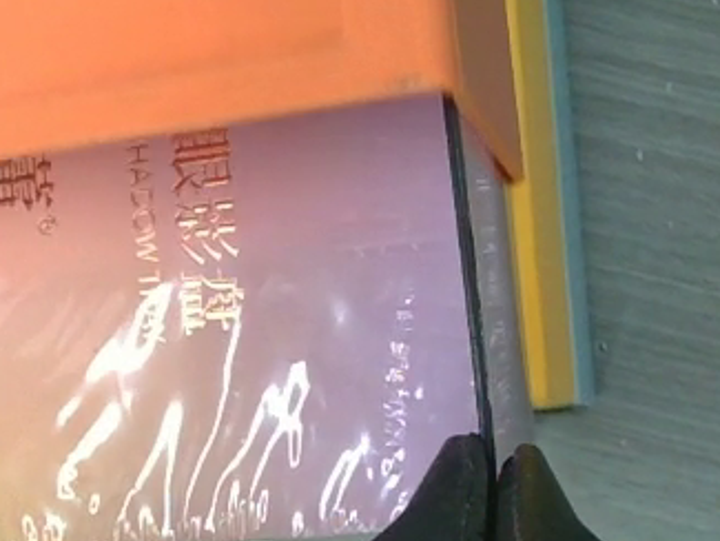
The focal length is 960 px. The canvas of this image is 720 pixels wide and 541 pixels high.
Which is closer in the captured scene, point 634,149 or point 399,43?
point 399,43

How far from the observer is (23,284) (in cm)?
19.8

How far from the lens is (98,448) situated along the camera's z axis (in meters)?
0.193

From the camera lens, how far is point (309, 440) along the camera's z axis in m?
0.179

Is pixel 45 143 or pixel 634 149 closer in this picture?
pixel 45 143

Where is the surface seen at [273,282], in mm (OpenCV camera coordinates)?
(-15, 3, 180)

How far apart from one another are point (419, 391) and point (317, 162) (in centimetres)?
4.5

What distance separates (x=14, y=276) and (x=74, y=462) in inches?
1.50

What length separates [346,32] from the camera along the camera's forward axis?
0.484ft

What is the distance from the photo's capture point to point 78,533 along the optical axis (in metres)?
0.194

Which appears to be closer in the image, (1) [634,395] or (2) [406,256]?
(2) [406,256]

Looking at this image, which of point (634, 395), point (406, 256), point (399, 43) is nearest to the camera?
point (399, 43)

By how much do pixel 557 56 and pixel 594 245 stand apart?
68mm

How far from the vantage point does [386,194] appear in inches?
6.79

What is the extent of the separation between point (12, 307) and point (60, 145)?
51mm

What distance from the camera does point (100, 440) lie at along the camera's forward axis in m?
0.193

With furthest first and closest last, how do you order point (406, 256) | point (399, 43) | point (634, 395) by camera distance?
point (634, 395)
point (406, 256)
point (399, 43)

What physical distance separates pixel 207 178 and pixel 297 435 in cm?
5.0

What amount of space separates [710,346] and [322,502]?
197 millimetres

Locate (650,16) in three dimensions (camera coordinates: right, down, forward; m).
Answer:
(0.108, -0.094, 0.349)

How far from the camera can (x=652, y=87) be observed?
34.5 cm

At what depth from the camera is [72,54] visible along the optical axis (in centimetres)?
16.4

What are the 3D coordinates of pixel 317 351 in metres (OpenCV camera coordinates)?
(-0.007, 0.015, 0.178)
